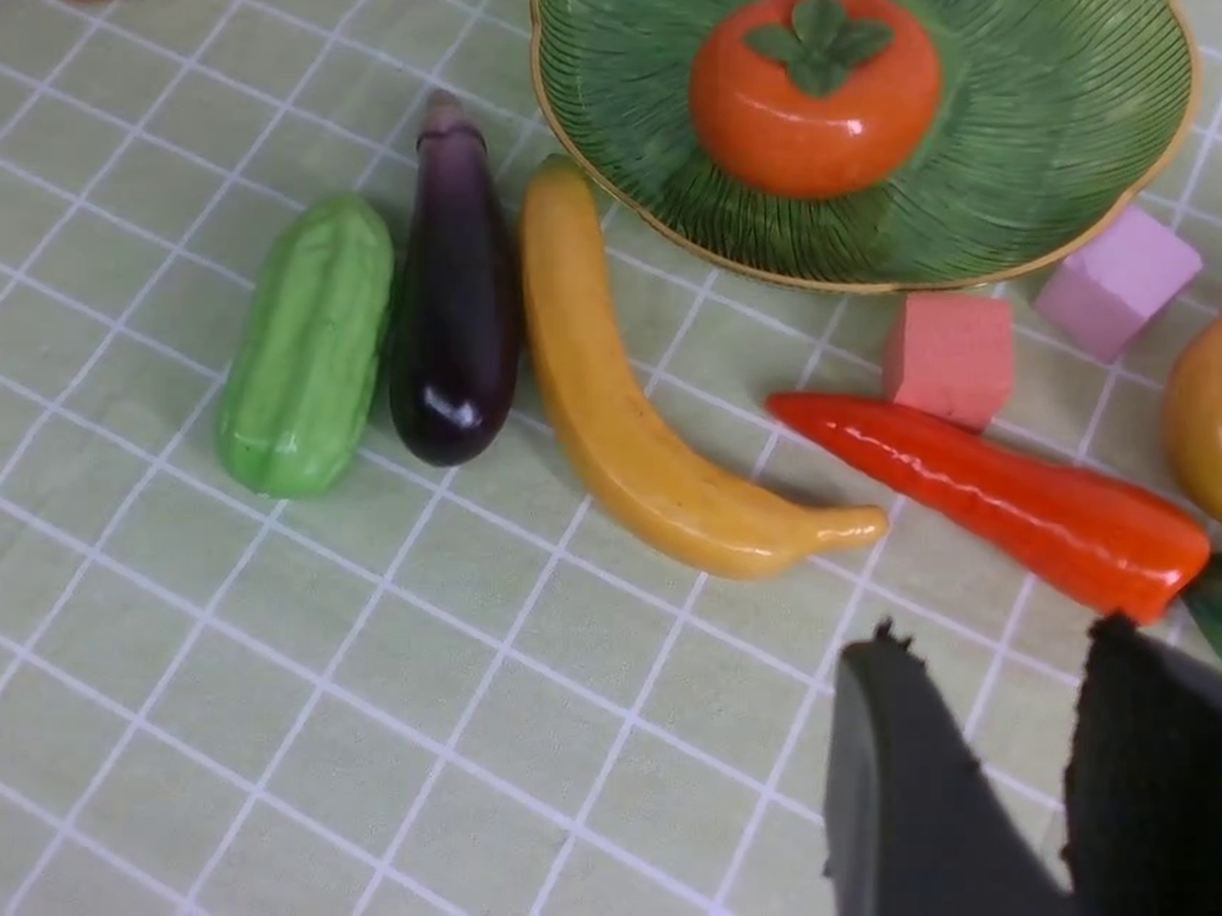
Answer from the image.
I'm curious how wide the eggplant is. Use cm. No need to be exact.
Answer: 4 cm.
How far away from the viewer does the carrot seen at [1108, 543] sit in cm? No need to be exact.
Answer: 41 cm.
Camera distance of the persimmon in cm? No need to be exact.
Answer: 46 cm.
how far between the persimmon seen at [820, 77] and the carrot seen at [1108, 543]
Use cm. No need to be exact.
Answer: 18 cm.
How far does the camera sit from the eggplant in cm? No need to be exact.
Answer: 45 cm.
